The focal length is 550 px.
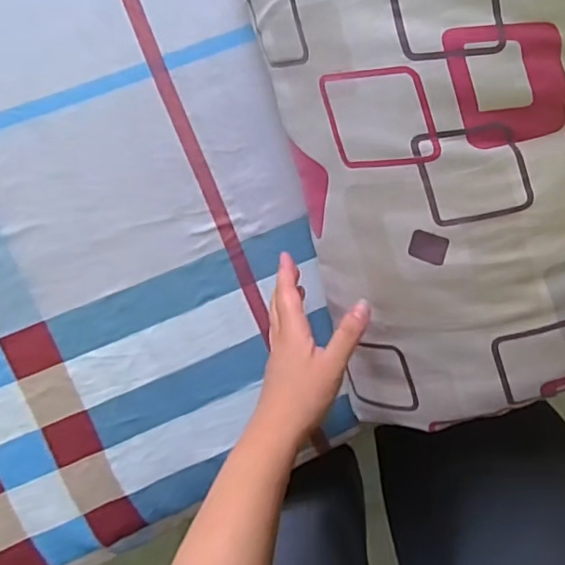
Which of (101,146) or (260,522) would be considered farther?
(101,146)

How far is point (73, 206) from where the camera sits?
0.591 m

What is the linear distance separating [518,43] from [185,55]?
32.9 cm

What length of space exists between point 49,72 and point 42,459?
0.374 meters

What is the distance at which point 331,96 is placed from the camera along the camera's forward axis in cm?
39.6

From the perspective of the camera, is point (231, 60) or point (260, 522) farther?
point (231, 60)

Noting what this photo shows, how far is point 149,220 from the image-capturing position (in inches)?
23.34

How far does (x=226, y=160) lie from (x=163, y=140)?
0.207ft

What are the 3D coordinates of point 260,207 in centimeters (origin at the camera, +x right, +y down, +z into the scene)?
(-2.0, -8.2, 57.6)

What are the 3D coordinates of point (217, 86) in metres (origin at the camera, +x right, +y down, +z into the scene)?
(-0.064, -0.197, 0.539)

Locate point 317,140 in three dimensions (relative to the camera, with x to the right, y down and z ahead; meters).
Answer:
(0.028, -0.115, 0.426)

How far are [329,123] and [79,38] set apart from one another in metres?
0.284

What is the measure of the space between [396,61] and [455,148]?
0.255 feet

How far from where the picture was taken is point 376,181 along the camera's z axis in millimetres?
410

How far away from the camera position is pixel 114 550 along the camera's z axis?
0.692 meters

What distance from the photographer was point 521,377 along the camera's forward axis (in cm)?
45.6

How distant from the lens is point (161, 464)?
651 mm

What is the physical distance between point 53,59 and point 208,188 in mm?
189

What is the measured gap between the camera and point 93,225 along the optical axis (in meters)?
0.596

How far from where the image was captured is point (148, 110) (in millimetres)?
551
